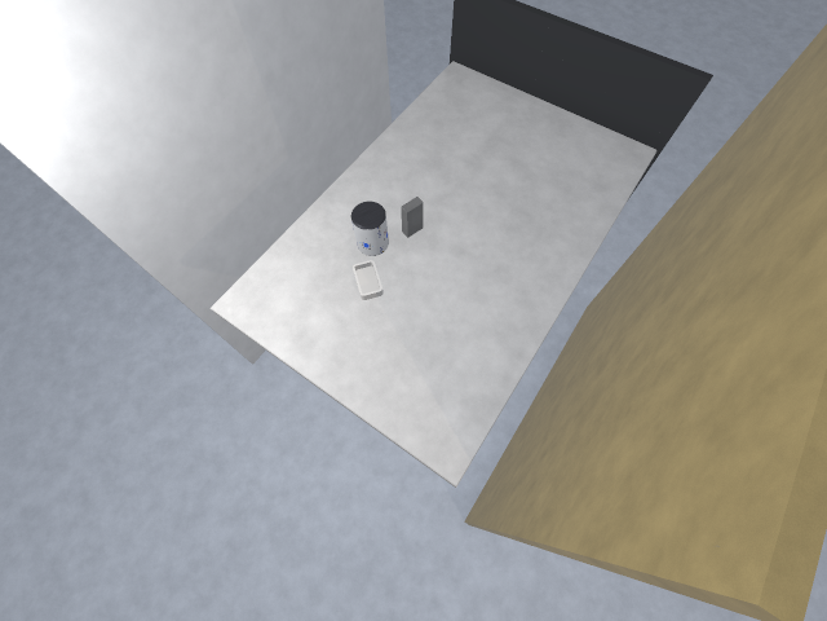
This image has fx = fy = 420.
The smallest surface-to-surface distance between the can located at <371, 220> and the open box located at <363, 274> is 2 centimetres.
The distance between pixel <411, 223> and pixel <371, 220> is 11 centimetres.
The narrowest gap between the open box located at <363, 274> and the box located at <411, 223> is 11 centimetres.
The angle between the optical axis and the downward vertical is 25°.
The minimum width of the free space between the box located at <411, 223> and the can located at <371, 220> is 4 centimetres.
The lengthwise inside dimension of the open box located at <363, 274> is 7 centimetres.
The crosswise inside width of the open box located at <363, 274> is 4 centimetres.
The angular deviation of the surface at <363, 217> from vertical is 89°.
